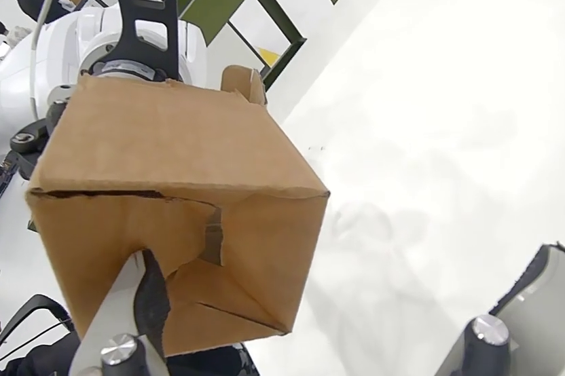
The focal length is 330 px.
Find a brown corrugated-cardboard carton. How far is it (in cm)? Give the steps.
Position in the image: (190, 174)
Opposite edges: (34, 221), (326, 202)
Size in the image = √((326 − 34)² + (221 − 202)²) = 293 px
Physical size ≈ 8.4 cm
Depth = focal length × physical size / size in the image = 330 × 8.4 / 293 = 9.5 cm
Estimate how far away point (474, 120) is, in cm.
32.7
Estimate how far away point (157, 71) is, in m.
0.214
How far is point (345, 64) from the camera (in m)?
0.490
